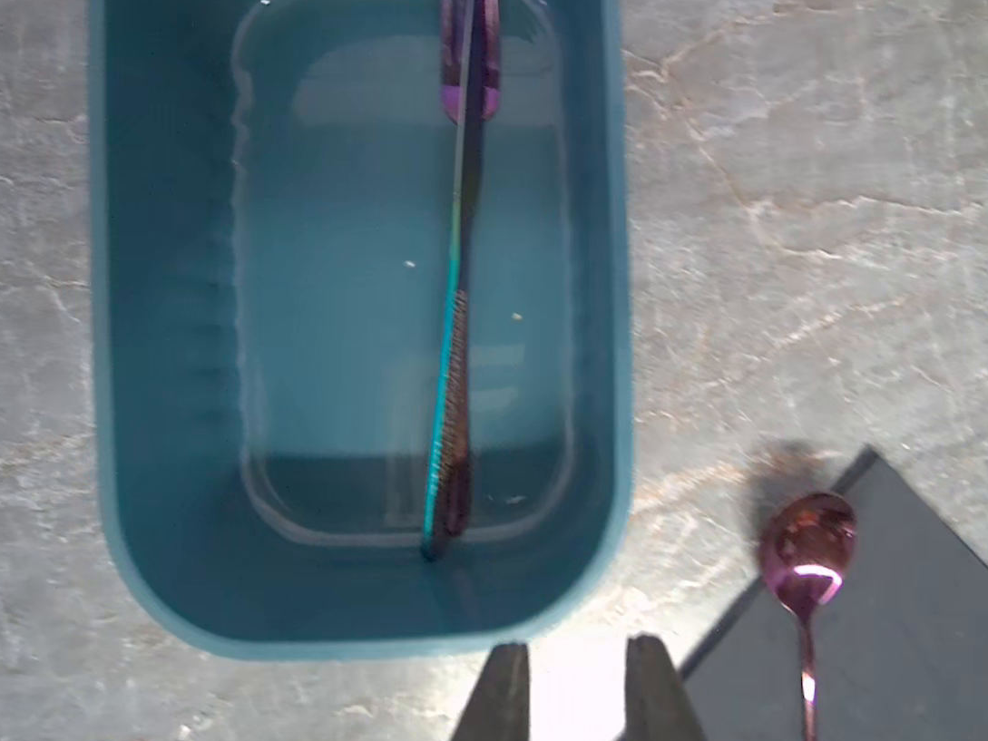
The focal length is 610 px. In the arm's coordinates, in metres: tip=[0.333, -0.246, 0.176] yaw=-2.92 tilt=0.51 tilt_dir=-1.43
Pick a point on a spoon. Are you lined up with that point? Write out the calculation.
Spoon: pixel (805, 550)
Where the gripper would land: (540, 482)
Gap right in the picture ≈ 0.103 m
Gap up in the picture ≈ -0.022 m
Picture right, in the arm's axes = (cos(yaw), sin(yaw)) = (cos(-2.92), sin(-2.92)) = (-0.976, -0.220)
Picture up, in the arm's axes = (-sin(yaw), cos(yaw)) = (0.220, -0.976)
Move = gap right * picture right + gap up * picture up = 0.103 * (-0.976, -0.220) + (-0.022) * (0.220, -0.976) = (-0.105, -0.001) m
Goal = tip + move = (0.333, -0.246) + (-0.105, -0.001) = (0.228, -0.247) m
Length of the move = sqrt((-0.105)^2 + (-0.001)^2) = 0.105 m
Lined up (within 0.02 m)? 0.105 >= 0.02, so no
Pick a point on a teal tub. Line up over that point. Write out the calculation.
Teal tub: pixel (273, 130)
Where the gripper would land: (540, 482)
Gap right in the picture ≈ -0.108 m
Gap up in the picture ≈ 0.134 m
Picture right, in the arm's axes = (cos(yaw), sin(yaw)) = (cos(-2.92), sin(-2.92)) = (-0.976, -0.220)
Picture up, in the arm's axes = (-sin(yaw), cos(yaw)) = (0.220, -0.976)
Move = gap right * picture right + gap up * picture up = -0.108 * (-0.976, -0.220) + 0.134 * (0.220, -0.976) = (0.135, -0.107) m
Goal = tip + move = (0.333, -0.246) + (0.135, -0.107) = (0.468, -0.353) m
Length of the move = sqrt(0.135^2 + (-0.107)^2) = 0.172 m
Lined up before moving (within 0.02 m)? 0.172 >= 0.02, so no
